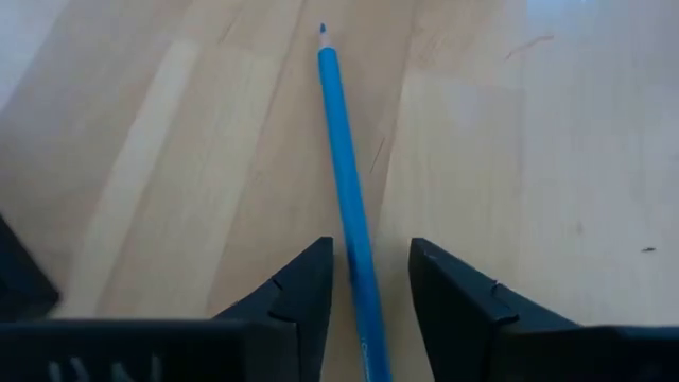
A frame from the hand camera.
How far does the blue pencil near (347,202) lie from the point of view of this shot? Answer in cm.
Maybe 10.7 centimetres.
What's the left-right separation from the fingertips to the blue pencil near (347,202)? Answer in cm.
0.9 centimetres left or so.
